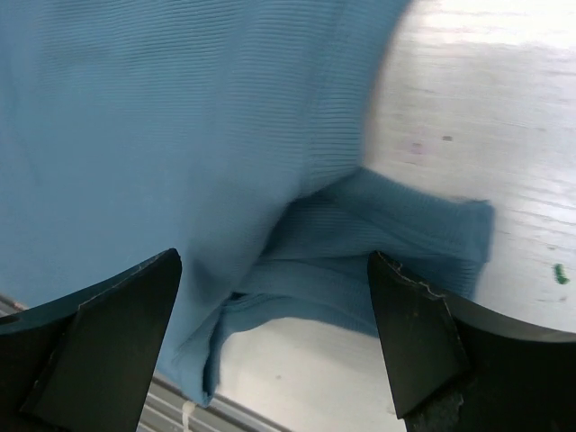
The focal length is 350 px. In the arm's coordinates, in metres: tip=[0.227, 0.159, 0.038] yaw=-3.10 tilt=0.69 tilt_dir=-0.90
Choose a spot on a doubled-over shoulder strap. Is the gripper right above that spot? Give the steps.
Doubled-over shoulder strap: pixel (386, 242)
Where the gripper would land: (289, 247)
Gap right in the picture ≈ 0.043 m
Gap up in the picture ≈ 0.010 m
Picture right, in the arm's axes = (cos(yaw), sin(yaw)) = (cos(-3.10), sin(-3.10)) = (-0.999, -0.042)
Picture up, in the arm's axes = (-sin(yaw), cos(yaw)) = (0.042, -0.999)
Move = gap right × picture right + gap up × picture up = 0.043 × (-0.999, -0.042) + 0.010 × (0.042, -0.999) = (-0.043, -0.012) m
Target = tip + move = (0.227, 0.159) + (-0.043, -0.012) = (0.184, 0.147) m
Length of the move = √((-0.043)² + (-0.012)²) = 0.045 m
Lined up (within 0.02 m)? 0.045 ≥ 0.02, so no
